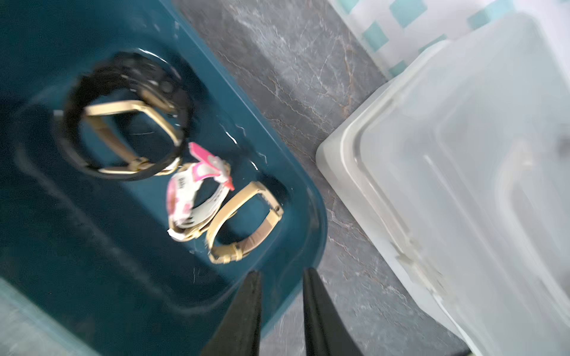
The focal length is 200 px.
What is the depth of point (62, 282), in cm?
12.3
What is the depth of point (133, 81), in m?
0.14
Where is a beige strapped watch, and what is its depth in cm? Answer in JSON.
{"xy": [224, 254], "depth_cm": 17.8}
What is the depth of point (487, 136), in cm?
11.1
